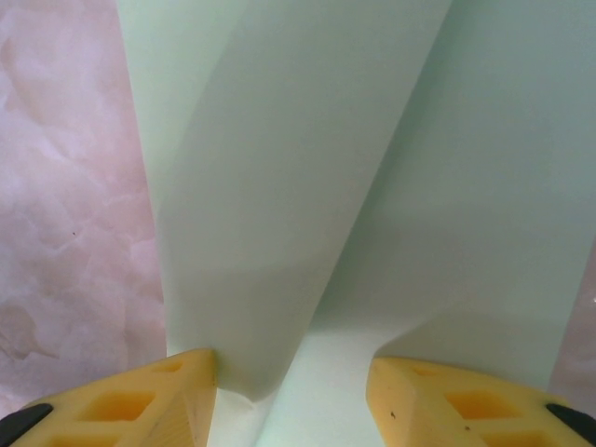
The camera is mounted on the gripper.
(1) Using depth, how far is point (226, 331) from the paper at (279, 186) (centimetres)? A rough figure will do.
Solution: About 5 cm.
(2) Guess how far the paper at (279, 186) is from the lens. Answer in centimetres. A rough figure will do.
Solution: About 8 cm.
(3) Give me the range from the camera to point (496, 203). Answer in centimetres. A rough figure will do.
Solution: About 6 cm.
(4) Depth estimate for point (226, 331), please. Answer in centimetres. A rough figure will do.
Solution: About 10 cm.
(5) Compute the norm of the vector from point (496, 203) to point (260, 200). Answer in centimetres. A rough figure will do.
Solution: About 5 cm.
(6) I want to know how far point (269, 168) is from the camera. Answer in centimetres. A rough figure will do.
Solution: About 8 cm.
